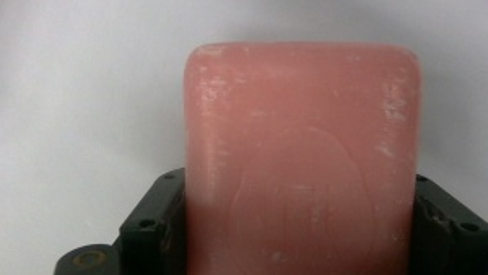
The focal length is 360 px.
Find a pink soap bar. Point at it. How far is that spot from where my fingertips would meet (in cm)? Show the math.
Where the fingertips would meet: at (282, 199), depth ~ 11.2 cm
Pink soap bar: at (301, 109), depth ~ 6.5 cm
Forward = object depth - fingertip depth = 6.5 - 11.2 = -4.7 cm
Right of the fingertips ~ 0.0 cm
Down from the fingertips ~ -1.9 cm
Total distance = sqrt(forward**2 + right**2 + down**2) = sqrt((-4.7)**2 + 0.0**2 + (-1.9)**2) = 5.1 cm
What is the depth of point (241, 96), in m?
0.066
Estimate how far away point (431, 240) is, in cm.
6.8
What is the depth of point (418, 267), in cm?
7.2
